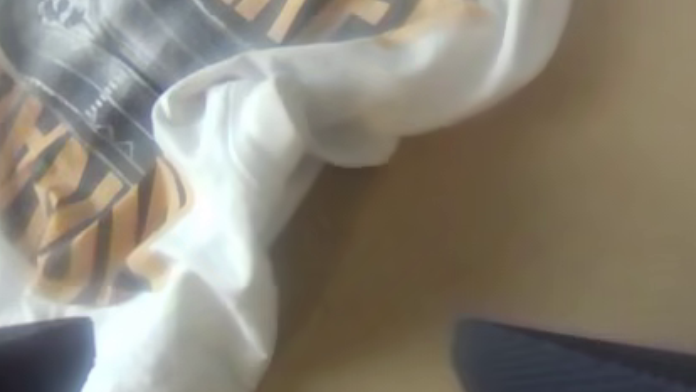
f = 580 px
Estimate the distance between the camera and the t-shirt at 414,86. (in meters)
0.290 metres.
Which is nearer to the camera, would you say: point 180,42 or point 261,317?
Point 261,317.
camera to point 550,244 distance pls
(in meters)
0.314 metres.
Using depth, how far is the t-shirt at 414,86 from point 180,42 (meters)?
0.166 metres.
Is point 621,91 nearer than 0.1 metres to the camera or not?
No.
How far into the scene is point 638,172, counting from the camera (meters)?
0.311 metres.
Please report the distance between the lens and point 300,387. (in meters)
0.323 metres.
